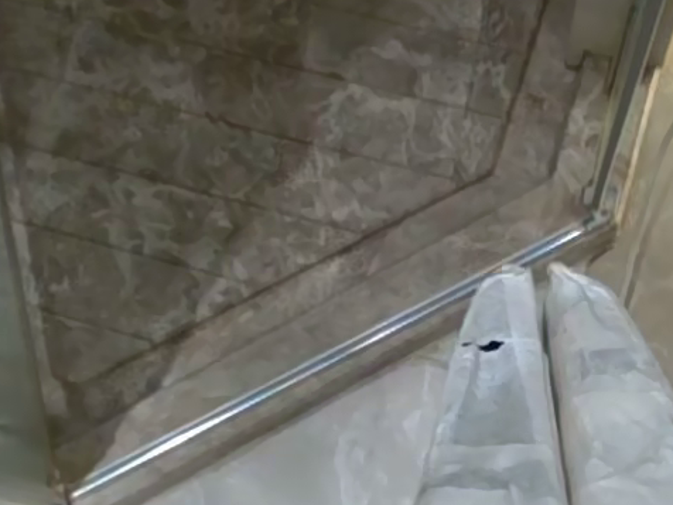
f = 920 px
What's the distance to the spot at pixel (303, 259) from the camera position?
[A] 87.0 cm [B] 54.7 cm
A
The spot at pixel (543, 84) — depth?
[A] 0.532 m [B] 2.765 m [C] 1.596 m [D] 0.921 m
D
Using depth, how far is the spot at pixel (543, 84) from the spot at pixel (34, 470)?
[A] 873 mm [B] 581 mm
B
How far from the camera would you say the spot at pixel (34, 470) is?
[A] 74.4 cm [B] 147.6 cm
A
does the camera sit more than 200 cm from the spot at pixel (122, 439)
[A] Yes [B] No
B
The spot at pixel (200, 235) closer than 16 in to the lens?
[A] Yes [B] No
B
